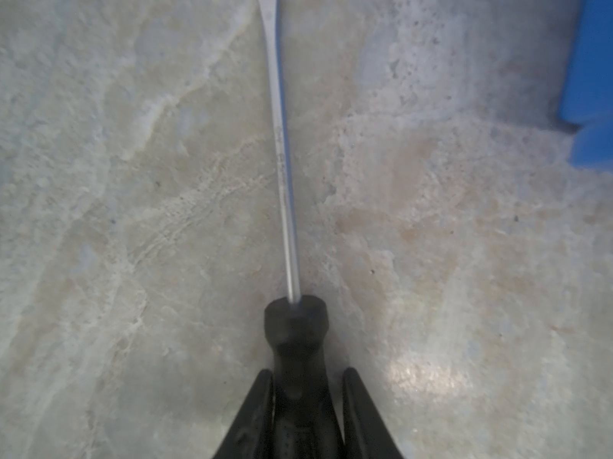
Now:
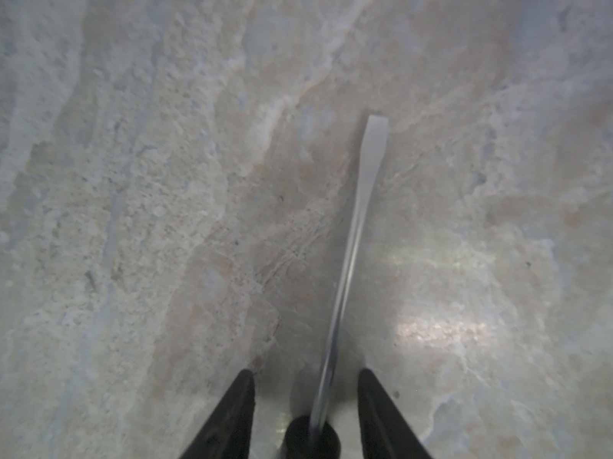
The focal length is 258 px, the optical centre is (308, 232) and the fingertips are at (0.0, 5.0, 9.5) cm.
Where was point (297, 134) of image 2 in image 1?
[175, 129]
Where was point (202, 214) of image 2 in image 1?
[84, 190]
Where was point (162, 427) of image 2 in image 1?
[18, 407]
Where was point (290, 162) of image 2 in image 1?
[168, 153]
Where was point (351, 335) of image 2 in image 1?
[214, 325]
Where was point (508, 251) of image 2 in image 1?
[355, 257]
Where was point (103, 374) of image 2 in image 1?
out of view
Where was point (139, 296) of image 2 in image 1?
[12, 263]
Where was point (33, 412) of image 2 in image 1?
out of view
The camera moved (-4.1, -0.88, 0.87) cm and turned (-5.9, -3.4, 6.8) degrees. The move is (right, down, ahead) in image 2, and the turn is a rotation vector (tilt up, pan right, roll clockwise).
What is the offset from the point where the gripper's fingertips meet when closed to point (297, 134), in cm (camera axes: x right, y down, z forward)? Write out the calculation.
Match in image 1: (175, 129)
Lens distortion: small
Without the rotation = (175, 129) rotated by (5.9, 3.4, -6.8) degrees = (176, 117)
Disparity in x = 176 − 297 = -121 px
Pixels from centre = 176 − 308 = -132 px
Depth = (focal length × move right − pixels from centre × move ahead) / disparity = (258 × (-4.1) − (-132) × 0.87) / (-121) = (-1057.8 − (-114.84)) / (-121) = -942.96 / (-121) = 7.8 cm
Right of the camera ≈ -0.3 cm
Down from the camera ≈ -2.8 cm
Offset = (right, down, depth) − fingertips = (-0.3, -2.8, 7.8) − (0.0, 5.0, 9.5) = (-0.3, -7.8, -1.7) cm
Would closing now pinch that exact spot? no
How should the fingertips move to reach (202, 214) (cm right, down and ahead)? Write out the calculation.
Match in image 1: (84, 190)
Lens distortion: small
Without the rotation = (84, 190) rotated by (5.9, 3.4, -6.8) degrees = (101, 190)
Disparity in x = 101 − 202 = -101 px
Pixels from centre = 101 − 308 = -207 px
Depth = (focal length × move right − pixels from centre × move ahead) / disparity = (258 × (-4.1) − (-207) × 0.87) / (-101) = (-1057.8 − (-180.09)) / (-101) = -877.71 / (-101) = 8.7 cm
Right of the camera = (x − centre x) × depth / focal length = (202 − 308) × 8.7 / 258 = -3.6 cm
Down from the camera = (y − centre y) × depth / focal length = (214 − 232) × 8.7 / 258 = -0.6 cm
Offset = (right, down, depth) − fingertips = (-3.6, -0.6, 8.7) − (0.0, 5.0, 9.5) = (-3.6, -5.6, -0.8) cm
Would closing now pinch that exact spot? no
